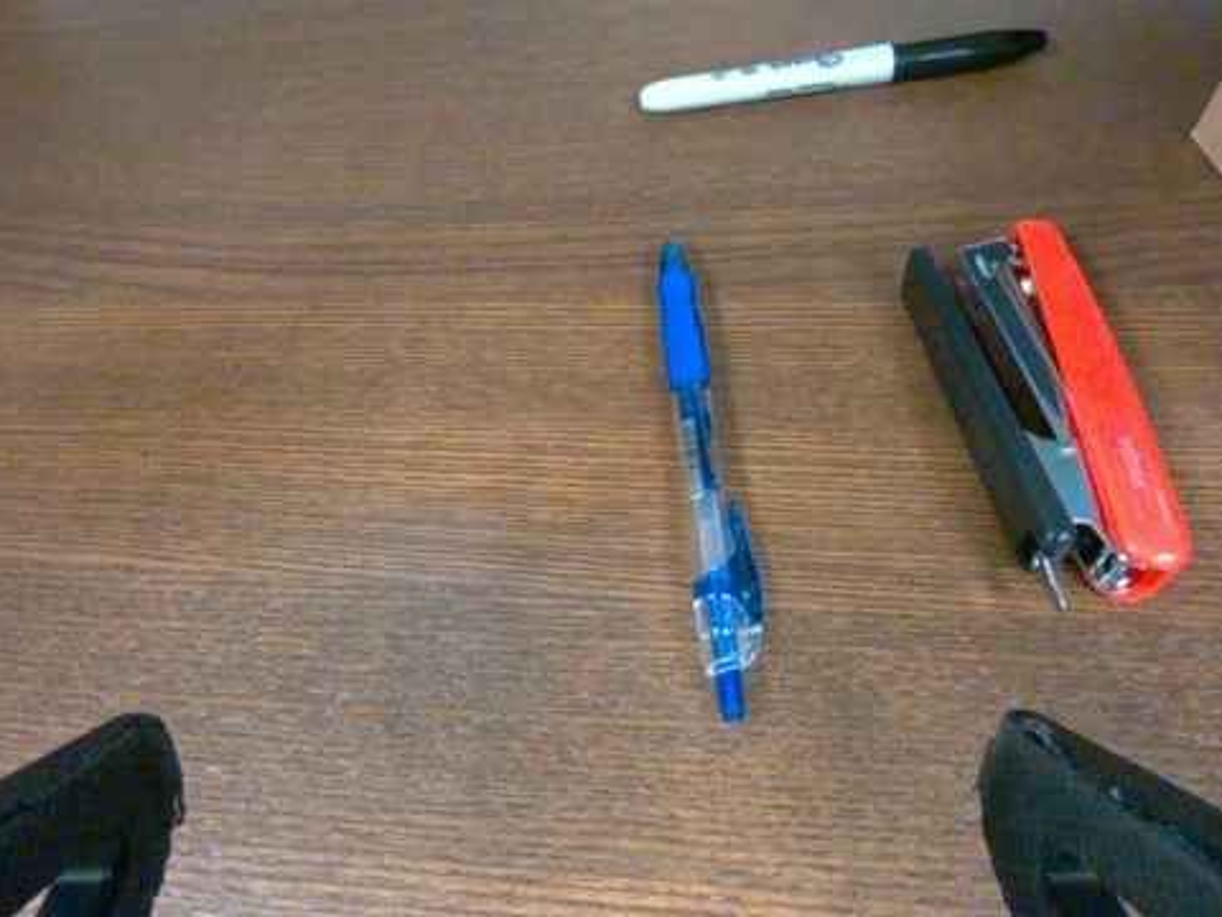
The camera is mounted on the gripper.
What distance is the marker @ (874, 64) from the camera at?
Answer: Around 28.0 cm.
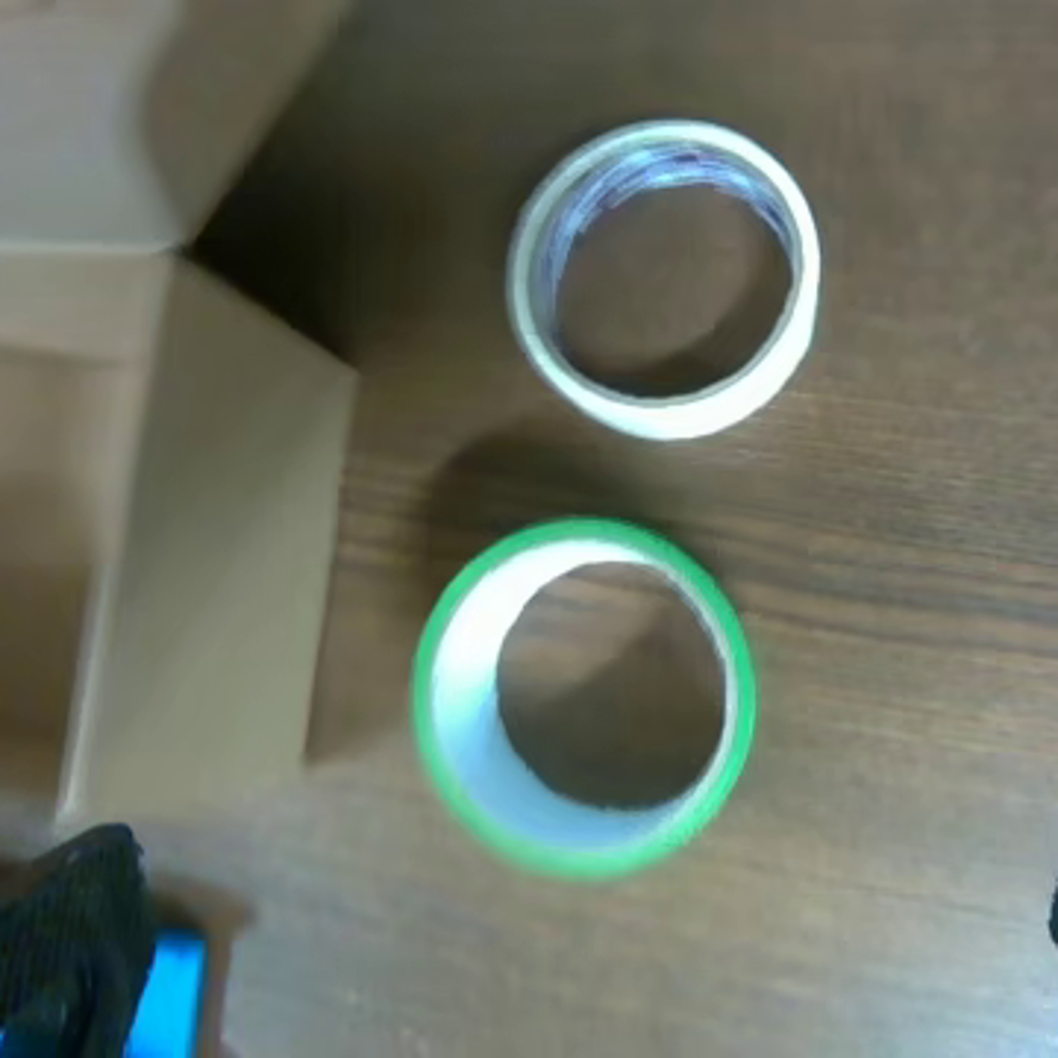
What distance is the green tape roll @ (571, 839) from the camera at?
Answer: Around 25.4 cm.
